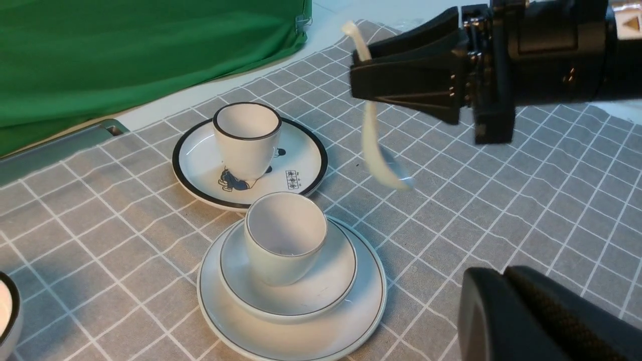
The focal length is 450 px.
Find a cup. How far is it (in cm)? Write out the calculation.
Position in the image: (286, 221)
Opposite edges: (286, 192), (286, 285)
Apparent size = 285 − 192 = 93 px
Real size ≈ 8.5 cm
Distance from the camera = focal length × real size ÷ apparent size = 450 × 8.5 ÷ 93 = 41.1 cm
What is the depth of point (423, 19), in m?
1.03
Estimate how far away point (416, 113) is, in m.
0.73
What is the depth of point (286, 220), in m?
0.43
